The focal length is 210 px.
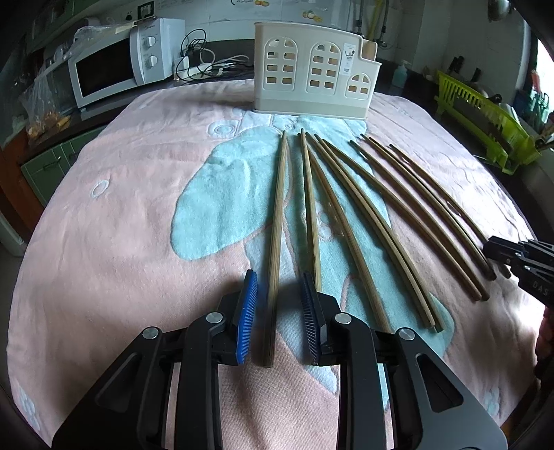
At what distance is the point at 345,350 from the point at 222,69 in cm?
83.6

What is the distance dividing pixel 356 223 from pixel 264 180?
0.287 ft

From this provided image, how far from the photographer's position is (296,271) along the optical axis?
0.135 metres

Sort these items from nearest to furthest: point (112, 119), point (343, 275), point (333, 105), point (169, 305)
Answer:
point (169, 305)
point (343, 275)
point (333, 105)
point (112, 119)

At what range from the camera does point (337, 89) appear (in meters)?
0.265

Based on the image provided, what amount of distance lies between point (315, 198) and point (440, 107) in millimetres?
861

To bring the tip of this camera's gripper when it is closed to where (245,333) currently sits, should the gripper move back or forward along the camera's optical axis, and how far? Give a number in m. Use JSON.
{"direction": "back", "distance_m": 0.054}

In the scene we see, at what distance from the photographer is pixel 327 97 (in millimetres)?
275

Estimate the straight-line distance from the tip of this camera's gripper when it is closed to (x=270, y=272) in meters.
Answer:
0.006

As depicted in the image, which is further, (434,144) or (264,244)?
(434,144)

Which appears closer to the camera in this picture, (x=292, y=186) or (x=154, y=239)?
(x=154, y=239)

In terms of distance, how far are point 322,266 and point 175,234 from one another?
107 mm

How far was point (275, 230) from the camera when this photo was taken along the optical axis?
151 millimetres

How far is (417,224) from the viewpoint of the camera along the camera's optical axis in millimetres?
165

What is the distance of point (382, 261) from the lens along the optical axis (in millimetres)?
142

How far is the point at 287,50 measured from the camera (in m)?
0.216

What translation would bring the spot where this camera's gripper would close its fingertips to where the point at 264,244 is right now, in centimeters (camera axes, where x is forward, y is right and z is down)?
(1.5, -1.0, -2.0)

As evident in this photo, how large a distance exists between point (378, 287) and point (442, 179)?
0.208m

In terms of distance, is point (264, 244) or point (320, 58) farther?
point (320, 58)

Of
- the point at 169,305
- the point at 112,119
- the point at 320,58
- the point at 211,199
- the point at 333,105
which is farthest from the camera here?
the point at 112,119

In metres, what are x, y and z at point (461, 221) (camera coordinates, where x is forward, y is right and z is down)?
(0.178, 0.208, -0.003)

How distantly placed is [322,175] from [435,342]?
6.74 inches

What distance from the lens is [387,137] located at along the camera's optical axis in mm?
276

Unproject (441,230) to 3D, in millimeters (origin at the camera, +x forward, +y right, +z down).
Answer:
(161, 154, 6)

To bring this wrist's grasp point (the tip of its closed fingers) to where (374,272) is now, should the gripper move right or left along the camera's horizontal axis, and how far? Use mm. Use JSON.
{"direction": "right", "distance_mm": 67}

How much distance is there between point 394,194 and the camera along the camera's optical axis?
192 millimetres

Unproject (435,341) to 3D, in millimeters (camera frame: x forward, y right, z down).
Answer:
(102, 109, 82)
